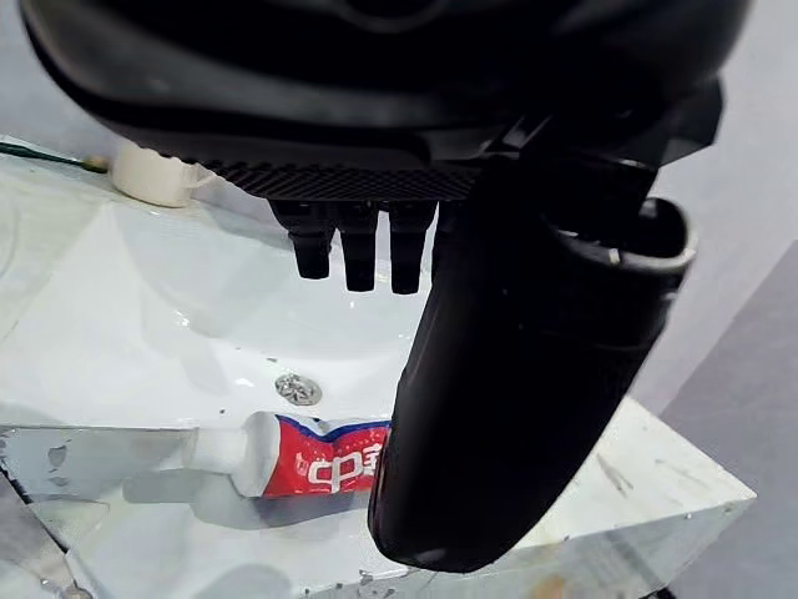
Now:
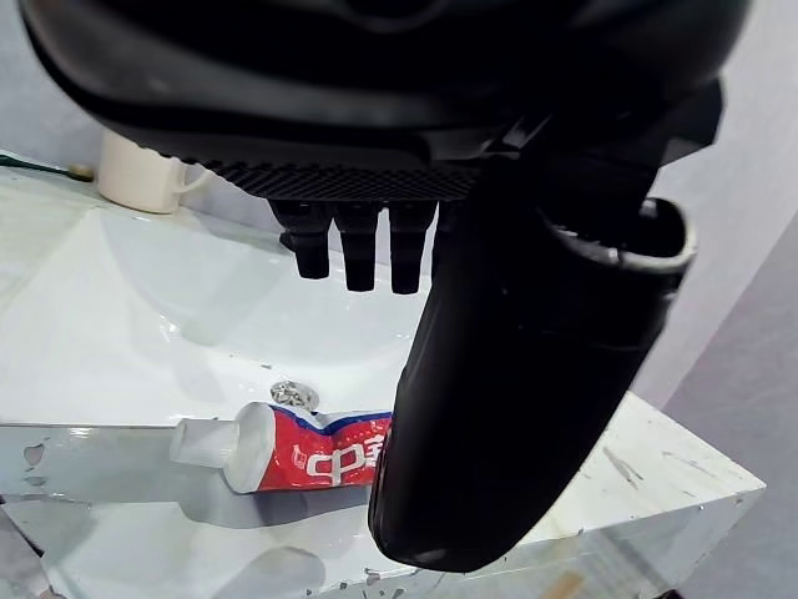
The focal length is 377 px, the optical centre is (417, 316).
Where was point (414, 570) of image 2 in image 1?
[406, 572]
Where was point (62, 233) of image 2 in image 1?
[79, 230]
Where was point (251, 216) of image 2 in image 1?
[260, 210]
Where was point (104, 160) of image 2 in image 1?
[118, 153]
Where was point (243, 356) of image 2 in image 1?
[250, 348]
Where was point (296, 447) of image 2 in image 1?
[298, 455]
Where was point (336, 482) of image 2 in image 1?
[335, 489]
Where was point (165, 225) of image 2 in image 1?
[177, 220]
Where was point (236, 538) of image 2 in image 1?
[241, 538]
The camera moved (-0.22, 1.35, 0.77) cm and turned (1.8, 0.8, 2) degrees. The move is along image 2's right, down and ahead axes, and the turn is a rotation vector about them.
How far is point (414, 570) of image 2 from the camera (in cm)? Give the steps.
In image 1: (406, 572)
Lens distortion: small
Without the rotation = (406, 572) rotated by (-1.8, -0.8, -2) degrees = (410, 590)
Parallax in y = 590 - 570 = 20 px
Pixels from centre = 590 - 316 = 274 px
Depth = (focal length × move down - pixels from centre × move ahead) / parallax = (377 × 1.35 - 274 × 0.77) / 20 = (508.95 - 210.98) / 20 = 297.97 / 20 = 14.9 cm
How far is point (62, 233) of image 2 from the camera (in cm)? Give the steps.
In image 1: (79, 230)
Lens distortion: small
Without the rotation = (79, 230) rotated by (-1.8, -0.8, -2) degrees = (69, 253)
Parallax in y = 253 - 233 = 20 px
Pixels from centre = 253 - 316 = -63 px
Depth = (focal length × move down - pixels from centre × move ahead) / parallax = (377 × 1.35 - (-63) × 0.77) / 20 = (508.95 - (-48.51)) / 20 = 557.46 / 20 = 27.9 cm
